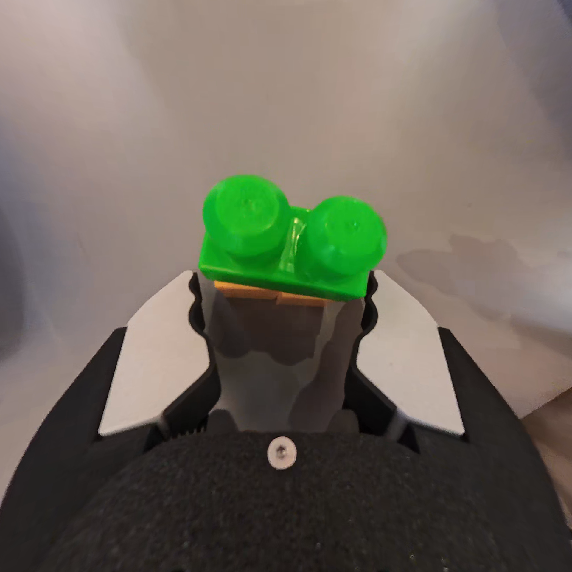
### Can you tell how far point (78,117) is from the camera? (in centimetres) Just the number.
15.6

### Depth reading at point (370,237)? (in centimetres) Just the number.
7.4

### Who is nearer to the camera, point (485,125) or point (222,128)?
point (222,128)

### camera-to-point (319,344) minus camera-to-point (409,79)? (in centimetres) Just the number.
-4.6

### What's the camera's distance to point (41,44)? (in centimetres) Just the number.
16.2

